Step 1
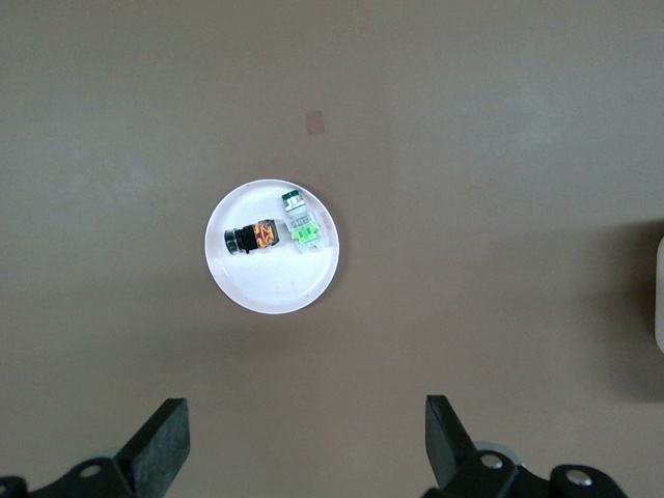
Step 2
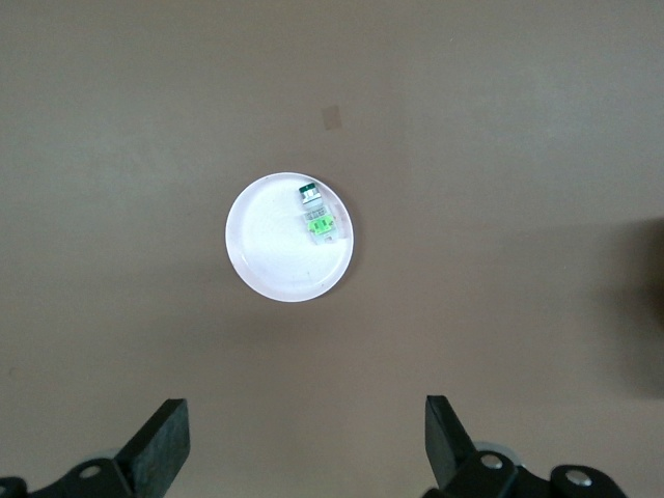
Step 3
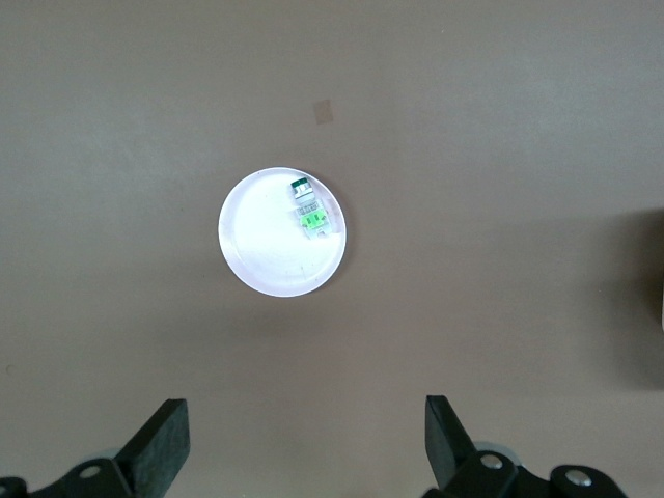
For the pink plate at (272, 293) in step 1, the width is 7 inches.
